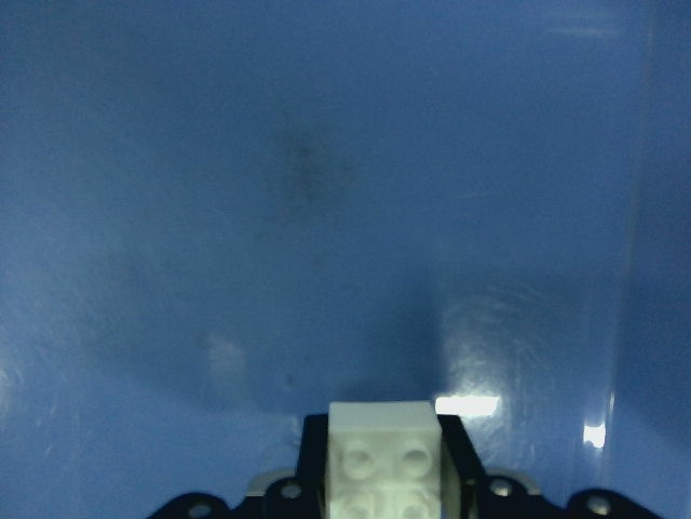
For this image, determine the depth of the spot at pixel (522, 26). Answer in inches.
Approx. 6.1 in

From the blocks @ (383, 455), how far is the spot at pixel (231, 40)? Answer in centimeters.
Approx. 13.1 cm

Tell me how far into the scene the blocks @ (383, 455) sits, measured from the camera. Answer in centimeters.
Approx. 14.6 cm

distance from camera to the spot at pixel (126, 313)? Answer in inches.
Approx. 6.2 in

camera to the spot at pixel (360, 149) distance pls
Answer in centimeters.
Approx. 15.7 cm

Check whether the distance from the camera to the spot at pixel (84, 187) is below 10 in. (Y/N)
Y

